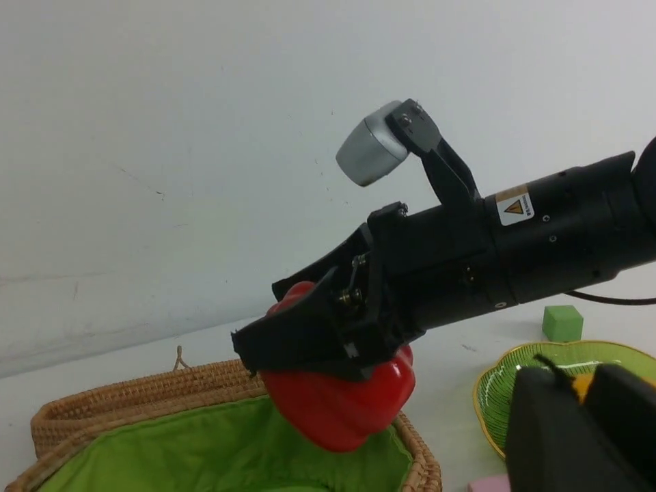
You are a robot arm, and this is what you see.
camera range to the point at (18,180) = 0.672 m
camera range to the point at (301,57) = 0.729 m
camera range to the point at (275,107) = 0.740 m
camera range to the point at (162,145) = 0.711 m
